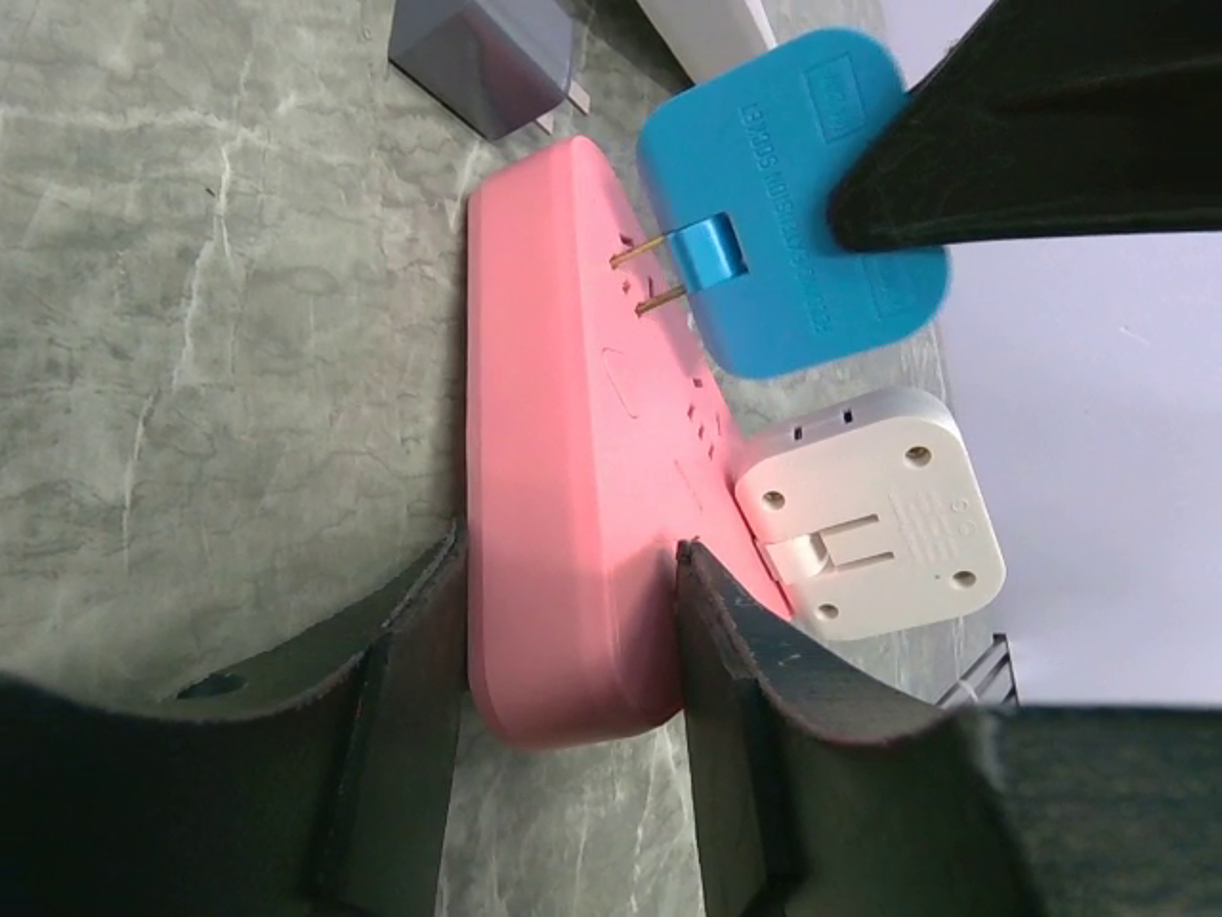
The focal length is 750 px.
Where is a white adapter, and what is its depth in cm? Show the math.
Pixel: (869, 507)
Edge pixels: (767, 557), (975, 483)
Span in pixels = sqrt((975 - 767)^2 + (557 - 483)^2) = 221 px
True span ≈ 5.7 cm
Depth = focal length * true span / span in pixels = 750 * 5.7 / 221 = 19.3 cm
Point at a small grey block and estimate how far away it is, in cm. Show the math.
Pixel: (487, 58)
Edge pixels: (400, 69), (573, 69)
Span in pixels = 573 - 400 = 173 px
True span ≈ 4.1 cm
Depth = focal length * true span / span in pixels = 750 * 4.1 / 173 = 17.8 cm
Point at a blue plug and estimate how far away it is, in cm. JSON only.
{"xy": [793, 191], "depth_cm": 15.3}
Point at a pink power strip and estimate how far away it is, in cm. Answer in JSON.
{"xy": [573, 478], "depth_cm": 13.4}
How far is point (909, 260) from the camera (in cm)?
15.2
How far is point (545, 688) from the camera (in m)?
0.124
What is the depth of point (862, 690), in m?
0.075
